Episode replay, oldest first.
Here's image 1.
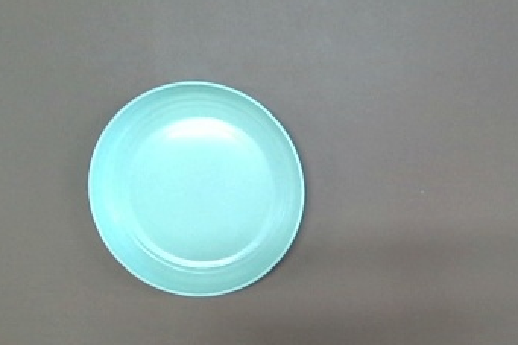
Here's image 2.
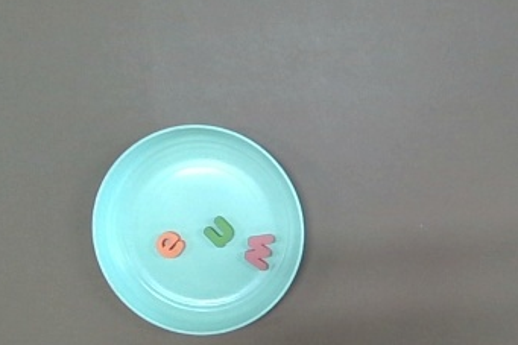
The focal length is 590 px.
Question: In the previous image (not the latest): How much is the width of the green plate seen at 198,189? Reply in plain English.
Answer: The physical width of the green plate seen at 198,189 comes out to 20.0 centimeters.

